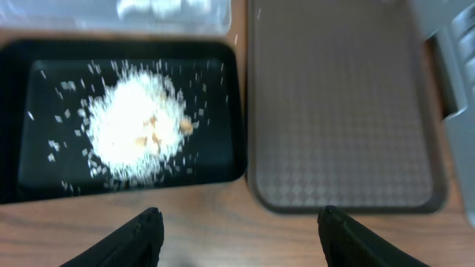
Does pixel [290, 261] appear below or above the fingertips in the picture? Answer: below
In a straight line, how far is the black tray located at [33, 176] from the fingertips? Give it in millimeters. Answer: 294 mm
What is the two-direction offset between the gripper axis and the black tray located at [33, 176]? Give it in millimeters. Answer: left 234 mm; down 91 mm
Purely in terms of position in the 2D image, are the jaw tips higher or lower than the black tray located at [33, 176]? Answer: lower
